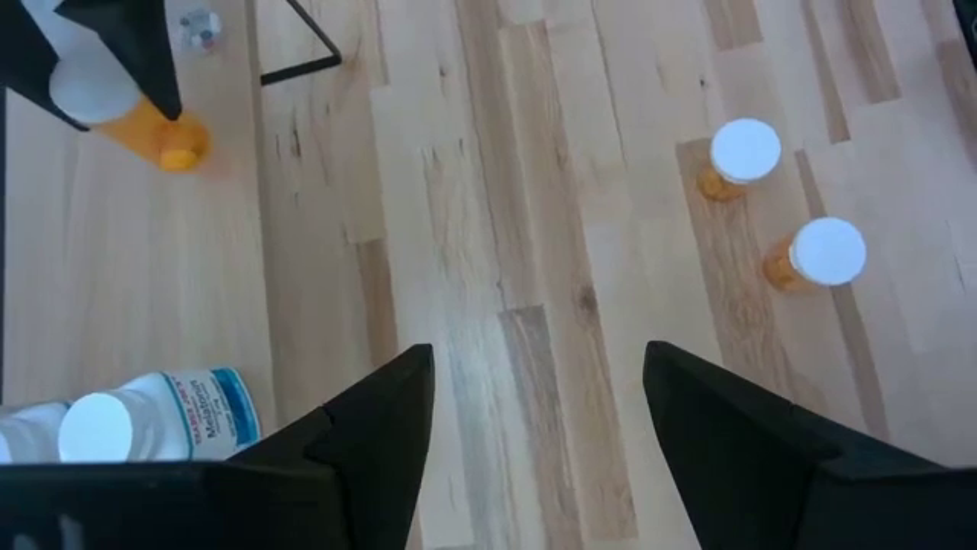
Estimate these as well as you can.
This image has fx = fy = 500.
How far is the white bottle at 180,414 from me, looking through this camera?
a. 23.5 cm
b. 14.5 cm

a

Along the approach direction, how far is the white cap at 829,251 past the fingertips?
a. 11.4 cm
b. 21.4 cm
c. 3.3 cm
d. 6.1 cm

b

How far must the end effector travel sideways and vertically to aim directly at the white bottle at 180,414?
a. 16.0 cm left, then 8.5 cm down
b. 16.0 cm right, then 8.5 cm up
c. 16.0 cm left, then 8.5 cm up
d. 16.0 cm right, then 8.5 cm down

a

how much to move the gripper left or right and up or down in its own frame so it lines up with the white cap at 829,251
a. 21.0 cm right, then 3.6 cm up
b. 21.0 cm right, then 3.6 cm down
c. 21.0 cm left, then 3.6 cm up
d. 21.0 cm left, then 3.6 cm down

b

